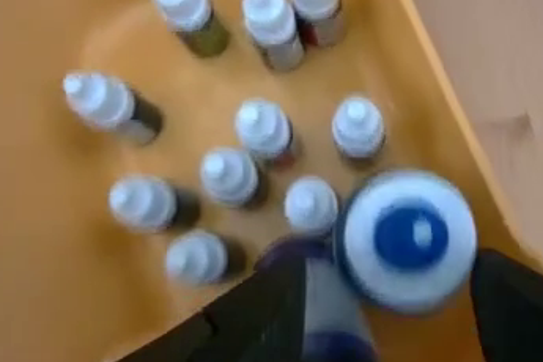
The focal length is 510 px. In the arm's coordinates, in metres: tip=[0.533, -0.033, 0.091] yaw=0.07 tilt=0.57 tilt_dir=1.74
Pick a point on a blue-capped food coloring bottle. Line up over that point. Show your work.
Blue-capped food coloring bottle: pixel (405, 240)
Where the gripper would land: (394, 270)
Offset right in the picture ≈ 0.002 m
Offset up in the picture ≈ 0.006 m
Picture right, in the arm's axes = (cos(yaw), sin(yaw)) = (cos(0.07), sin(0.07)) = (0.998, 0.070)
Picture up, in the arm's axes = (-sin(yaw), cos(yaw)) = (-0.070, 0.998)
Move = offset right × picture right + offset up × picture up = 0.002 × (0.998, 0.070) + 0.006 × (-0.070, 0.998) = (0.002, 0.006) m
New position = tip + move = (0.533, -0.033) + (0.002, 0.006) = (0.535, -0.027) m
Length of the move = √(0.002² + 0.006²) = 0.006 m
Lined up to begin with (within 0.02 m)? 0.006 < 0.02, so yes
